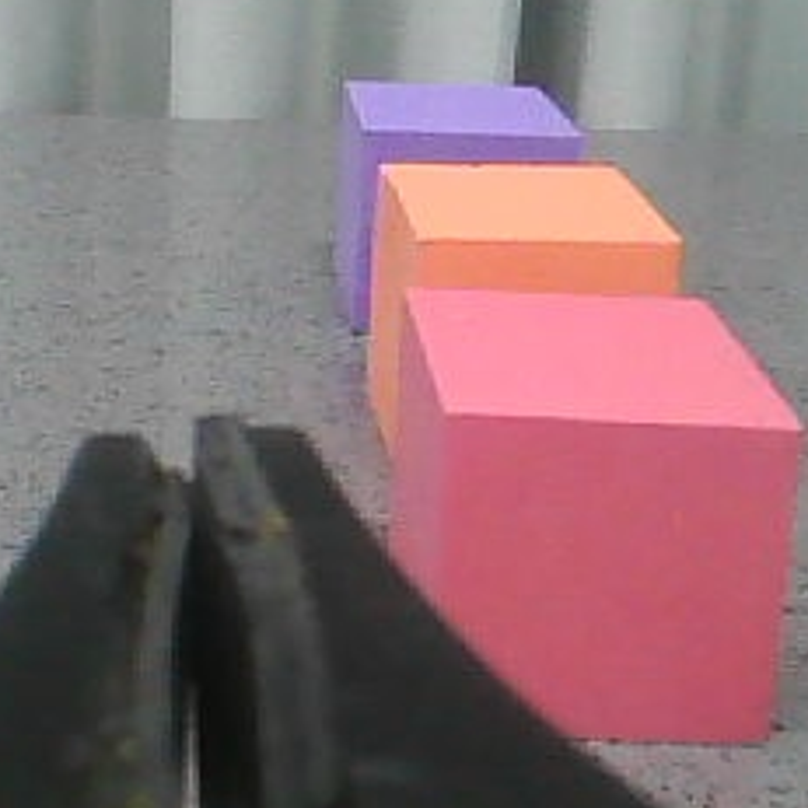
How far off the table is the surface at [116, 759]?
0.128 m.
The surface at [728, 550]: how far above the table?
0.037 m.
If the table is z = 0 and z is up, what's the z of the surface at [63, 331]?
0.000 m.
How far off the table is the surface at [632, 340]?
0.060 m.
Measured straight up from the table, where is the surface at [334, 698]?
0.129 m.
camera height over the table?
0.174 m.
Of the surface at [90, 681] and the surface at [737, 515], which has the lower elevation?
The surface at [737, 515].
